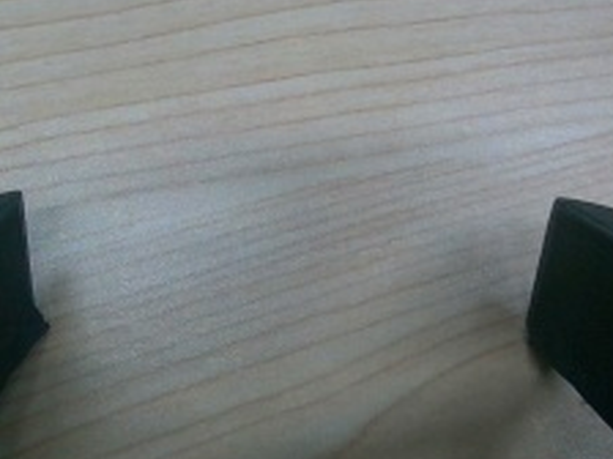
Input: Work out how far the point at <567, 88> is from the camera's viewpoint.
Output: 13.1 centimeters
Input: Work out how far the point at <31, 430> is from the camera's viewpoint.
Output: 9.0 centimeters
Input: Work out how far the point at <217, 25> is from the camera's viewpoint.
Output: 12.7 centimeters
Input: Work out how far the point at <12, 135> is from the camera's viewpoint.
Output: 11.0 centimeters
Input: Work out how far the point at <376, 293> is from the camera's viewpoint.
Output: 10.7 centimeters
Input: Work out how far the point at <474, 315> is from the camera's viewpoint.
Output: 10.8 centimeters
